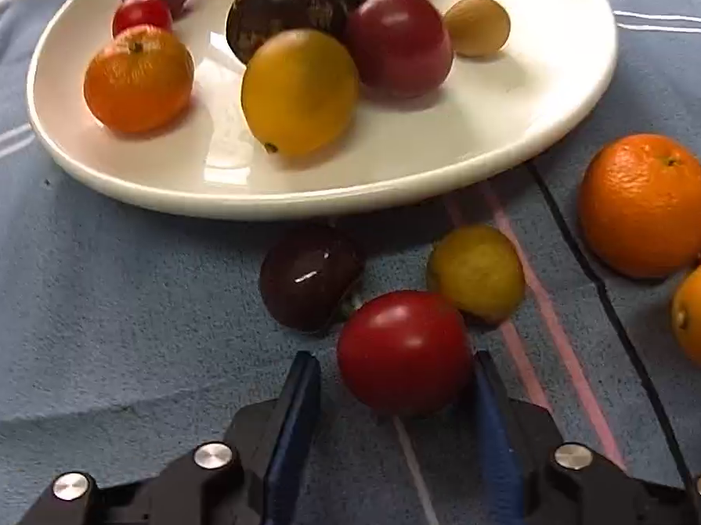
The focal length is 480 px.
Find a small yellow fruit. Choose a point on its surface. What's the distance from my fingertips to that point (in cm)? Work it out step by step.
Where the fingertips would meet: pixel (390, 373), depth ≈ 13.1 cm
Small yellow fruit: pixel (477, 274), depth ≈ 11.8 cm
Forward = object depth - fingertip depth = 11.8 - 13.1 = -1.3 cm
Right of the fingertips ≈ 2.2 cm
Down from the fingertips ≈ -2.8 cm
Distance = √(forward² + right² + down²) = √((-1.3)² + 2.2² + (-2.8)²) = 3.8 cm
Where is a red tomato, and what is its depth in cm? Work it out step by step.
Pixel: (404, 352)
Opposite edges: (337, 362), (470, 343)
Size in pixels = √((470 - 337)² + (362 - 343)²) = 134 px
Actual size ≈ 3.1 cm
Distance from the camera = focal length · actual size / size in pixels = 480 · 3.1 / 134 = 11.1 cm
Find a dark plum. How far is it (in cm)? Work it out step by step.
Pixel: (310, 278)
Opposite edges: (277, 321), (336, 231)
Size in pixels = √((336 - 277)² + (321 - 231)²) = 108 px
Actual size ≈ 2.8 cm
Distance from the camera = focal length · actual size / size in pixels = 480 · 2.8 / 108 = 12.4 cm
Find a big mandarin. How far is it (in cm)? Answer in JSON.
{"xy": [647, 203], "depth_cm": 12.0}
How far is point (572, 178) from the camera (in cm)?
16.1
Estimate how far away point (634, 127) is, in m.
0.176
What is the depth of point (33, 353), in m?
0.121
